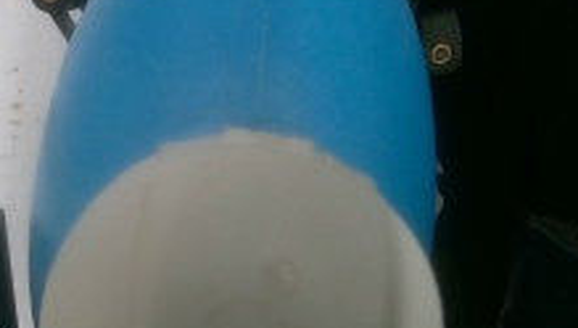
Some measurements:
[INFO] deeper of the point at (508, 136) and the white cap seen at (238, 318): The point at (508, 136)
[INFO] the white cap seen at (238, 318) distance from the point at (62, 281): 0.018 meters
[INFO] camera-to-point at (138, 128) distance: 0.063 meters
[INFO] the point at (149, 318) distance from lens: 0.052 meters
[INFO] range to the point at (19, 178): 0.341 meters
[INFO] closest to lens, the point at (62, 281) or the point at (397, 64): The point at (62, 281)
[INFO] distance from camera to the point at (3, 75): 0.340 meters
